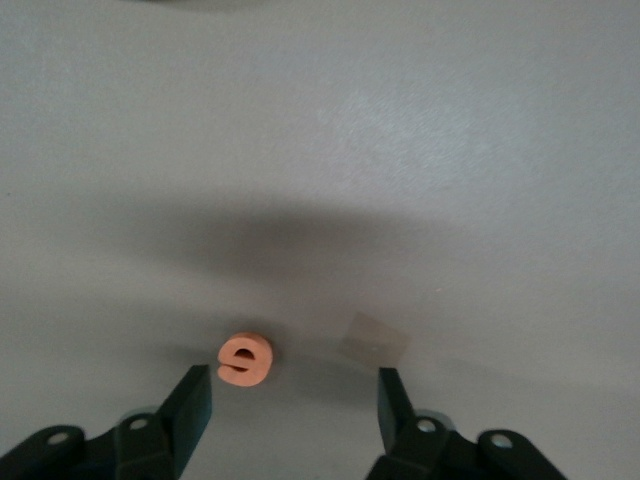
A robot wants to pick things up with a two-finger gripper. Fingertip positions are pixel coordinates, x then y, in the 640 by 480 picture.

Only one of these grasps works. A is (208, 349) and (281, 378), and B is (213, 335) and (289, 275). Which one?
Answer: A

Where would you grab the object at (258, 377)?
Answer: [[206, 330], [288, 379]]

